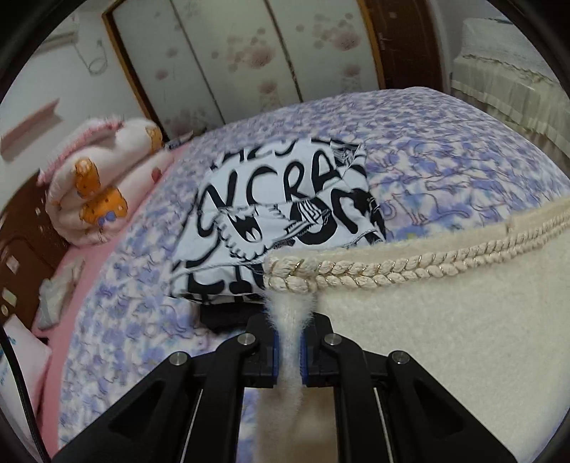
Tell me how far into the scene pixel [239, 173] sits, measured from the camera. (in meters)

Somewhere near 0.358 m.

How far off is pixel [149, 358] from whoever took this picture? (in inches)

The depth is 10.8 in.

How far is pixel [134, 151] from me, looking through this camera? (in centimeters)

Around 74.6 cm.

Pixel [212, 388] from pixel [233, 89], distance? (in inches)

Roughly 78.7 in.

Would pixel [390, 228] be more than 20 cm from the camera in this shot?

Yes.

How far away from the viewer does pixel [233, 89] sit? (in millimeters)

Depth: 1488 mm.

